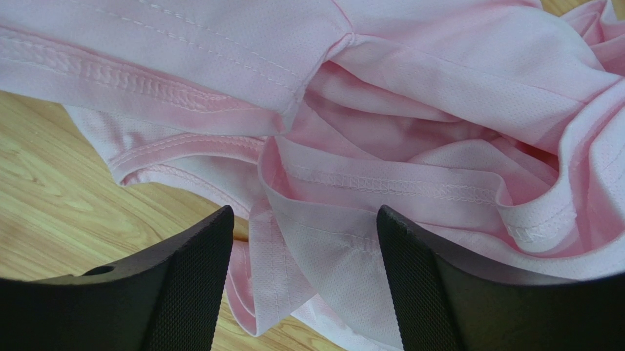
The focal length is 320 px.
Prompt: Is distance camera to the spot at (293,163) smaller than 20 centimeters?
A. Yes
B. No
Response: A. Yes

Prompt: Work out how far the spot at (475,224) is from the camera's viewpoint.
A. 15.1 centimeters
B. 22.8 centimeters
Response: A. 15.1 centimeters

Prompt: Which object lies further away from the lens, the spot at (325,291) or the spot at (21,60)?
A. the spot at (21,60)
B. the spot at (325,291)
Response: B. the spot at (325,291)

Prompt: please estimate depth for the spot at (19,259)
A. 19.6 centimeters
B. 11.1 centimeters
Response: A. 19.6 centimeters

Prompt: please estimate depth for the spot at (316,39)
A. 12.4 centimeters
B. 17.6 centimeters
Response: A. 12.4 centimeters

